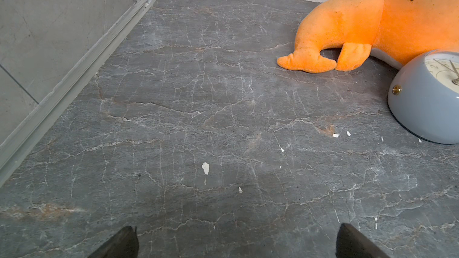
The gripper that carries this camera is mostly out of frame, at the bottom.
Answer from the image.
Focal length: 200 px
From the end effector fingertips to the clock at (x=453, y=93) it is 0.21 meters.
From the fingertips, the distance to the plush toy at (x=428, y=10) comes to 0.28 meters.
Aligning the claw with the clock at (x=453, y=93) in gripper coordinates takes 0.18 meters to the right and 0.03 meters up.
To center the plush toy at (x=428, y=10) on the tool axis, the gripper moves 0.20 meters to the right and 0.09 meters up.
